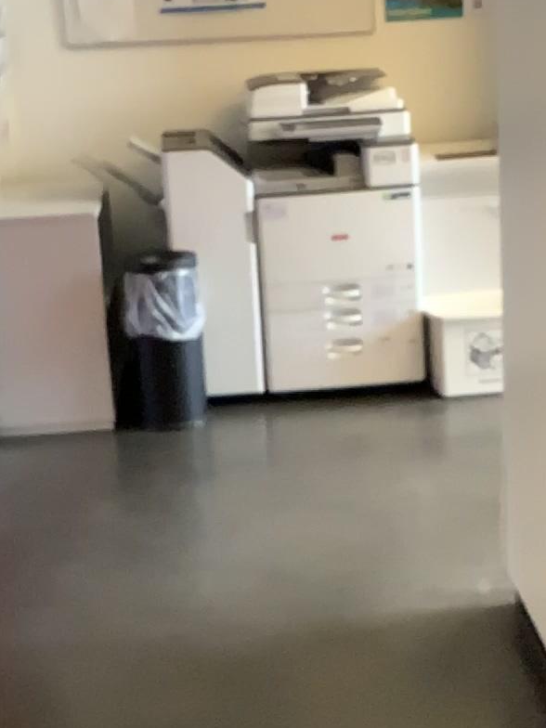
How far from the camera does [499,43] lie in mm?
2818

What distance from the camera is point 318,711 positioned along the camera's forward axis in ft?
10.4

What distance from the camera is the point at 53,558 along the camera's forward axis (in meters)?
4.09

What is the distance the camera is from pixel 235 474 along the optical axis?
464cm

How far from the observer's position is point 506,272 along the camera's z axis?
3051 millimetres

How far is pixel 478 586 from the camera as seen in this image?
12.3 ft

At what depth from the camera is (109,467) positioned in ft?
15.7

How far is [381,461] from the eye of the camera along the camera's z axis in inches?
185
